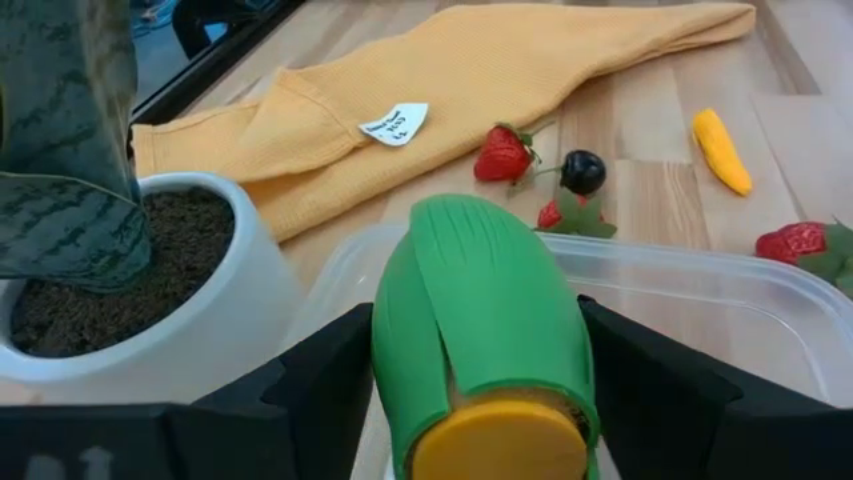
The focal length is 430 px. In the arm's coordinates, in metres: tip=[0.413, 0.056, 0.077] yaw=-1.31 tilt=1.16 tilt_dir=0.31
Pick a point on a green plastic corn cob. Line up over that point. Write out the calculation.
Green plastic corn cob: pixel (483, 338)
Going straight down, the gripper lands at: (470, 320)
Error right in the image: about 0.002 m
Error up in the image: about -0.022 m
Image right, in the arm's axes = (cos(yaw), sin(yaw)) = (cos(-1.31), sin(-1.31)) = (0.258, -0.966)
Image up, in the arm's axes = (-sin(yaw), cos(yaw)) = (0.966, 0.258)
Move = error right * image right + error up * image up = 0.002 * (0.258, -0.966) + (-0.022) * (0.966, 0.258) = (-0.021, -0.008) m
New position = tip + move = (0.413, 0.056) + (-0.021, -0.008) = (0.392, 0.048) m
Length of the move = sqrt((-0.021)^2 + (-0.008)^2) = 0.022 m
Lined up already (within 0.02 m)? 0.022 >= 0.02, so no
